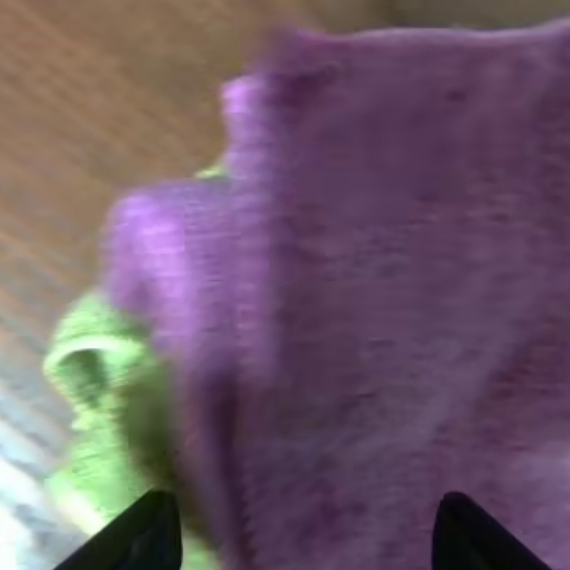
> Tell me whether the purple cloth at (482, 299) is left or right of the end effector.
right
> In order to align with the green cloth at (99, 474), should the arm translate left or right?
left
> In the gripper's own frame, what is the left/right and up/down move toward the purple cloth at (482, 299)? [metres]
0.039 metres right, then 0.022 metres up
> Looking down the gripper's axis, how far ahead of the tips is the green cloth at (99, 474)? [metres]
0.018 metres
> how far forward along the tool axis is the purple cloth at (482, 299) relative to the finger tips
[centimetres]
4.0 centimetres
